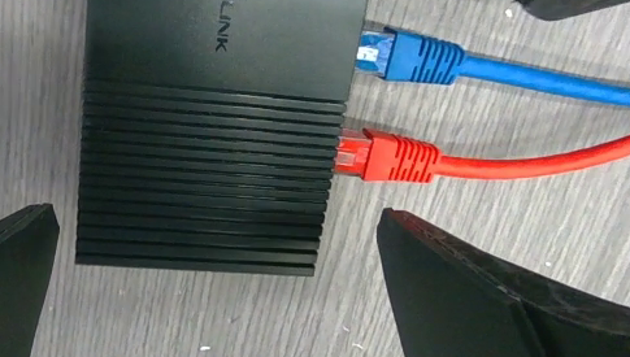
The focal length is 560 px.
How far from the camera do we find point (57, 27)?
14.0 centimetres

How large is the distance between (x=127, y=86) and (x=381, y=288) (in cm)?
11.7

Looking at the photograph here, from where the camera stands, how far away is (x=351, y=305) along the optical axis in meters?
0.201

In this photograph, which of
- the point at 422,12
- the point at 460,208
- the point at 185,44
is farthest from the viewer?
the point at 460,208

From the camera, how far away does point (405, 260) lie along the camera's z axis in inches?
5.26

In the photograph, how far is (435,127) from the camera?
18.2 cm

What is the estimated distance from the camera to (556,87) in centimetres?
17.6

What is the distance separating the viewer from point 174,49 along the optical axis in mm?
126

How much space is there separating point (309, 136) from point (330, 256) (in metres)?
0.060

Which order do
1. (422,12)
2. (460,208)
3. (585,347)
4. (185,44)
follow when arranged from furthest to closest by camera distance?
(460,208) > (422,12) > (185,44) > (585,347)

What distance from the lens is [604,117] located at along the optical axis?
19.6 centimetres

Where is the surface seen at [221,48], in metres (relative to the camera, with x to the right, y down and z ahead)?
(-0.022, -0.030, 0.129)

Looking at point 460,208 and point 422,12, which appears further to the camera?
point 460,208

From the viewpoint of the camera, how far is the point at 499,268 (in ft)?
0.347

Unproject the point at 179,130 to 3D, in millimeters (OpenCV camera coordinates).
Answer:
(-33, -12, 133)

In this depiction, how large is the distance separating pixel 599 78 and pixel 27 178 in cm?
17.8

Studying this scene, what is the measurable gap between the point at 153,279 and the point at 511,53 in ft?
0.431

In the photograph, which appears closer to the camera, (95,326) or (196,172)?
(196,172)

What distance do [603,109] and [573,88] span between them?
23 millimetres

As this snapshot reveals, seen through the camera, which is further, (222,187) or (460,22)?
(460,22)

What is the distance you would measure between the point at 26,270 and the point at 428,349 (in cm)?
8.8

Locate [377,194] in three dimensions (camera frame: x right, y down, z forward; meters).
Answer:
(0.019, 0.005, 0.186)

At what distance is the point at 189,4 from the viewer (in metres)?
0.122
